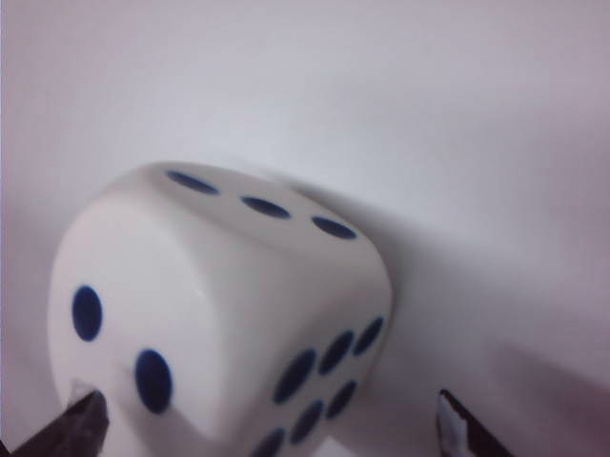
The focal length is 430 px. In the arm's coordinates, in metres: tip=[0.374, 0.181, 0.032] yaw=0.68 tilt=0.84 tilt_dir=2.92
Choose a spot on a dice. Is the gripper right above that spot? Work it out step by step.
Dice: at (223, 307)
Spot straight below the gripper: (323, 375)
Offset right in the picture ~ -0.013 m
Offset up in the picture ~ 0.018 m
Picture right, in the arm's axes = (cos(yaw), sin(yaw)) = (cos(0.68), sin(0.68)) = (0.778, 0.629)
Picture up, in the arm's axes = (-sin(yaw), cos(yaw)) = (-0.629, 0.778)
Move = offset right * picture right + offset up * picture up = -0.013 * (0.778, 0.629) + 0.018 * (-0.629, 0.778) = (-0.021, 0.006) m
Target = tip + move = (0.374, 0.181) + (-0.021, 0.006) = (0.353, 0.187) m
Length of the move = sqrt((-0.021)**2 + 0.006**2) = 0.022 m
Lined up (within 0.02 m)? 0.022 >= 0.02, so no
